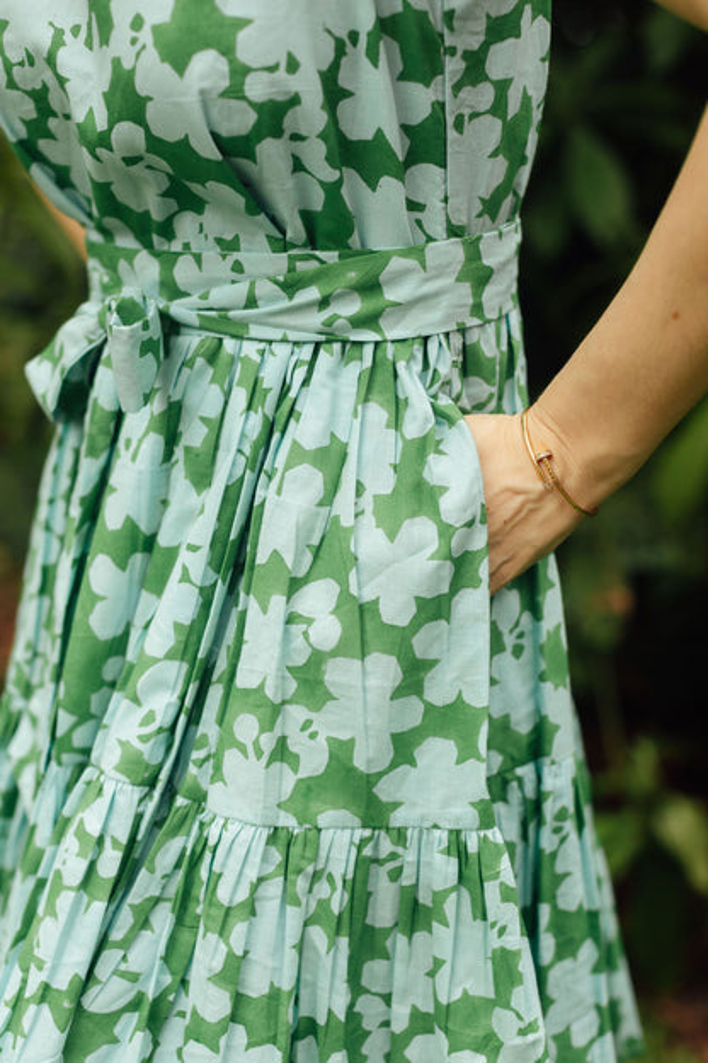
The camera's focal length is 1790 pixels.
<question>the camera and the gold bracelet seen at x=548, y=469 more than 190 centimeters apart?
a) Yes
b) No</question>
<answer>b) No</answer>
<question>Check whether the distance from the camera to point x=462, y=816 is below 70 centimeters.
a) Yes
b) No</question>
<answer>b) No</answer>
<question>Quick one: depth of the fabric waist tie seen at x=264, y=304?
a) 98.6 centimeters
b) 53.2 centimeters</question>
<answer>a) 98.6 centimeters</answer>
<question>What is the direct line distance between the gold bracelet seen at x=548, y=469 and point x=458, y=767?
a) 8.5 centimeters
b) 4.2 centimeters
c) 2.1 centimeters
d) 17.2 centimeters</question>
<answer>d) 17.2 centimeters</answer>
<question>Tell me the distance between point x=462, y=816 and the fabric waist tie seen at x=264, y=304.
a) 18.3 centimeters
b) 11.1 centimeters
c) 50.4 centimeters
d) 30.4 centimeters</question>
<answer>d) 30.4 centimeters</answer>
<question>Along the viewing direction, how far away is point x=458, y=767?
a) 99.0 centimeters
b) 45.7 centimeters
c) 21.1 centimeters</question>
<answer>a) 99.0 centimeters</answer>
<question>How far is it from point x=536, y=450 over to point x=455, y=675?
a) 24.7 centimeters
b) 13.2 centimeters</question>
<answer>b) 13.2 centimeters</answer>
